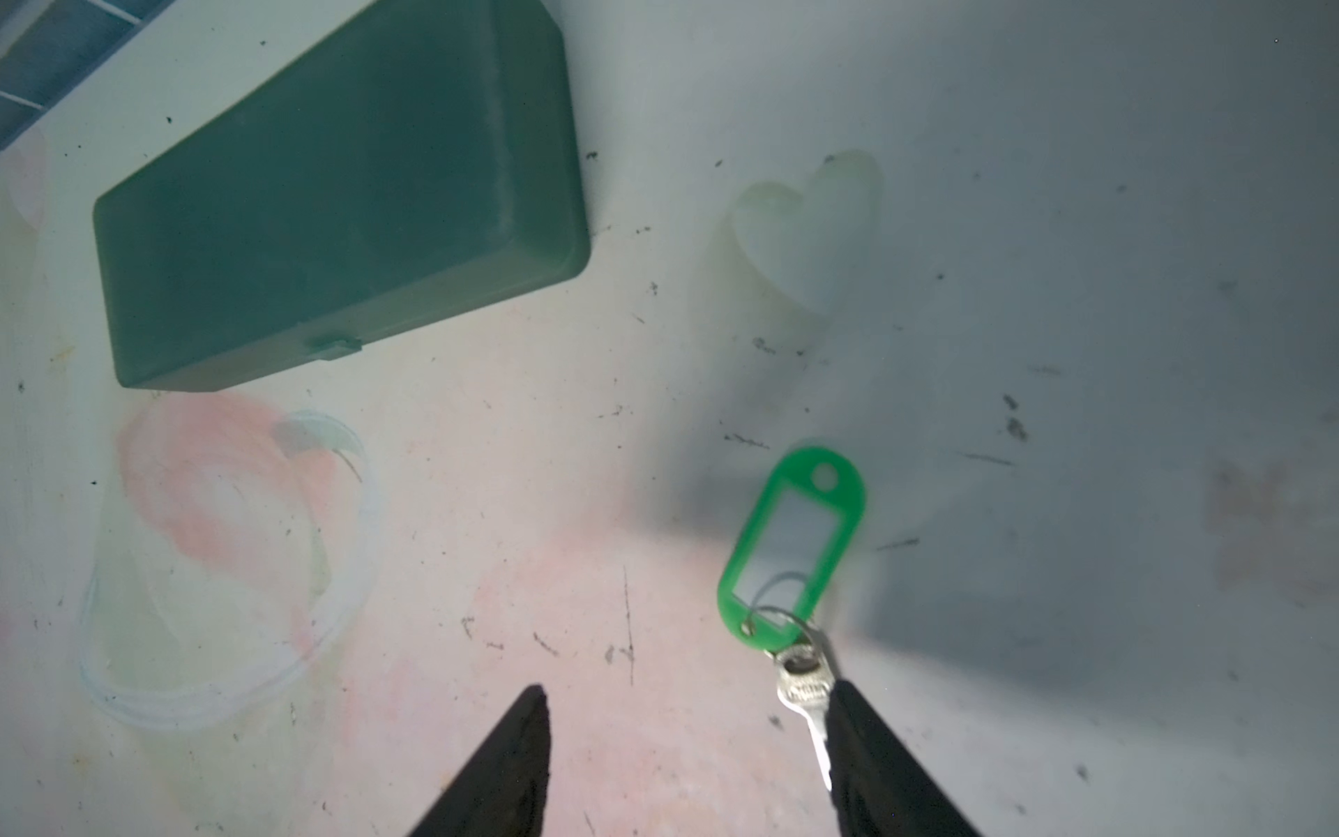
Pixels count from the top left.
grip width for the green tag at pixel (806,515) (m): 0.023
